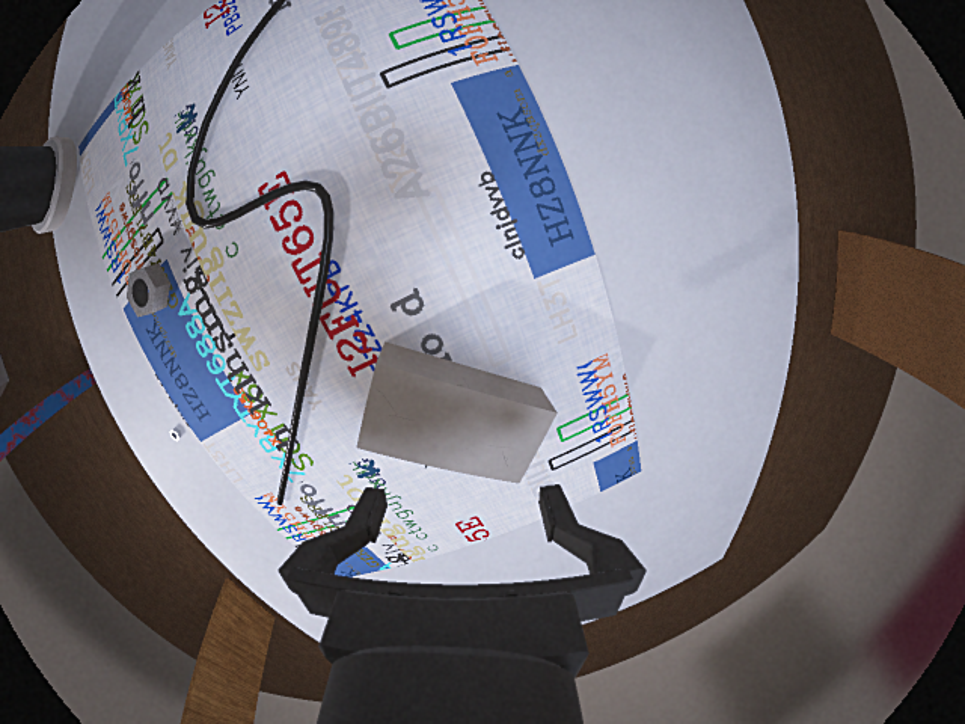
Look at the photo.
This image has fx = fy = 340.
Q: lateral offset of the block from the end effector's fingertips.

0.006 meters left

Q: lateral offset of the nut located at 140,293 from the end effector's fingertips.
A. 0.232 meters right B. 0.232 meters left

B.

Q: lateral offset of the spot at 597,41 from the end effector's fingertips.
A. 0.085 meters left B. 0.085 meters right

B.

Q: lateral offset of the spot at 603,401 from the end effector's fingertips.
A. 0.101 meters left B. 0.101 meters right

B.

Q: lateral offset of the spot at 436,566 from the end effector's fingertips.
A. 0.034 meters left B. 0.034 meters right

A.

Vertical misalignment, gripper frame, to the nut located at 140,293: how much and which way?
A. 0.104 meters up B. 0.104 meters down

A.

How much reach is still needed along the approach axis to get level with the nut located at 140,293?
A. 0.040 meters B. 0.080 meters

A.

